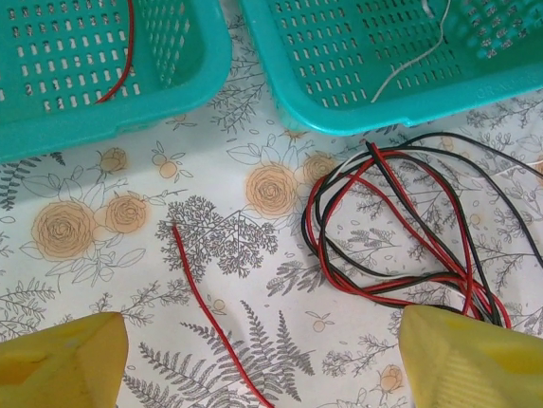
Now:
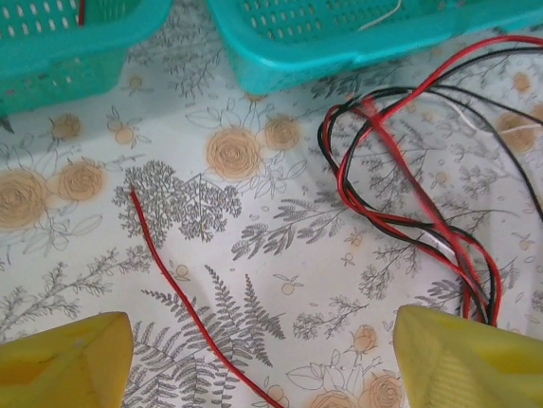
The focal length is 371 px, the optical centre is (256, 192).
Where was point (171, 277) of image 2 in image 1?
[209, 311]
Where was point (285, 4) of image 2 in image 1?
[328, 37]
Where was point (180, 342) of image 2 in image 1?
[215, 373]
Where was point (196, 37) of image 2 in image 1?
[240, 71]
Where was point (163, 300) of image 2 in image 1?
[200, 333]
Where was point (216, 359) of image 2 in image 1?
[248, 391]
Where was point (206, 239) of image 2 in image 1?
[242, 275]
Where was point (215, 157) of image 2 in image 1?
[254, 194]
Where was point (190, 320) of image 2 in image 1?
[226, 353]
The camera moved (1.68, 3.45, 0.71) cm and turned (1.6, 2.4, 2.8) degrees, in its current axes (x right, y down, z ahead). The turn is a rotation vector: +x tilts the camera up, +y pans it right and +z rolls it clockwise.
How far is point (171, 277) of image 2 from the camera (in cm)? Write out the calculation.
In image 1: (209, 311)
Lens distortion: small
Corrected for the turn = (209, 311) rotated by (-1.6, -2.4, -2.8) degrees = (199, 326)
Disparity in y = 326 - 277 = 49 px
Pixels from centre = 326 - 192 = 134 px
Depth = (focal length · move down - pixels from centre · move ahead) / disparity = (371 · 3.45 - 134 · 0.71) / 49 = (1279.95 - 95.14) / 49 = 1184.81 / 49 = 24.2 cm
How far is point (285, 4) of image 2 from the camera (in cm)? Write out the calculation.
In image 1: (328, 37)
Lens distortion: small
Corrected for the turn = (328, 37) rotated by (-1.6, -2.4, -2.8) degrees = (304, 47)
Disparity in y = 47 - 4 = 43 px
Pixels from centre = 47 - 192 = -145 px
Depth = (focal length · move down - pixels from centre · move ahead) / disparity = (371 · 3.45 - (-145) · 0.71) / 43 = (1279.95 - (-102.95)) / 43 = 1382.9 / 43 = 32.2 cm
